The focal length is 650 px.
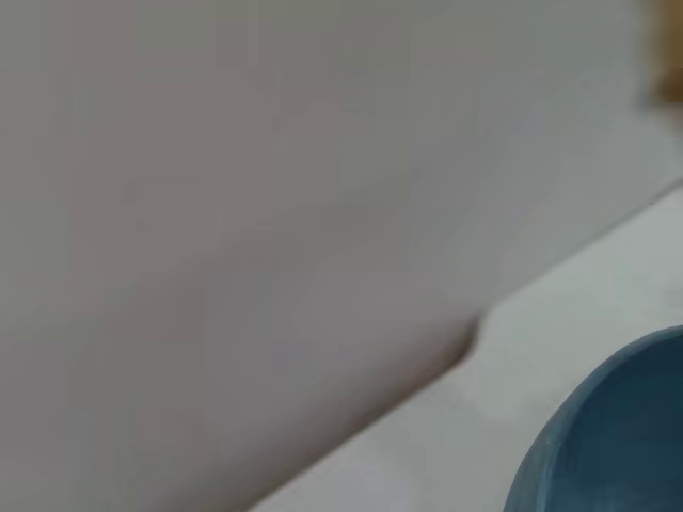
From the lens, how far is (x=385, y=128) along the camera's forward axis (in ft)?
0.97

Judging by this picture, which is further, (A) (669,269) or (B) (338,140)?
(A) (669,269)

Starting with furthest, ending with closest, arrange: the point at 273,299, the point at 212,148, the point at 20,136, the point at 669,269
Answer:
the point at 669,269 > the point at 273,299 > the point at 212,148 > the point at 20,136

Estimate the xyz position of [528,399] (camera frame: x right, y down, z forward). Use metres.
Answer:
(0.117, 0.085, 0.392)

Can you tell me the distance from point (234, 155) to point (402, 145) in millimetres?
95

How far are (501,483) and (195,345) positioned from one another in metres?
0.18

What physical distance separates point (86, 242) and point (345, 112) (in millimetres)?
116

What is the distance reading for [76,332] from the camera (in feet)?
0.81

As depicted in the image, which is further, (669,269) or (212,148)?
(669,269)

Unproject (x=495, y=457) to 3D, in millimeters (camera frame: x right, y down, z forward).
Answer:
(89, 110, 361)

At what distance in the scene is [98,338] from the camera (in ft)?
0.83

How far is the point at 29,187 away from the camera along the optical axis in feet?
0.68

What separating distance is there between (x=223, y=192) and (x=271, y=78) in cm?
4.7

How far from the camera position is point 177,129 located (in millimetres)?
228

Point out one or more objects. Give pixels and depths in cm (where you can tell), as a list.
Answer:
- bowl [609,438]
- grey wall [267,212]: 27.5 cm

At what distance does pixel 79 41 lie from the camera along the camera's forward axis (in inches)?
7.67

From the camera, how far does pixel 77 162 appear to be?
21.2cm

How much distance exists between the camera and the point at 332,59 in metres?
0.26
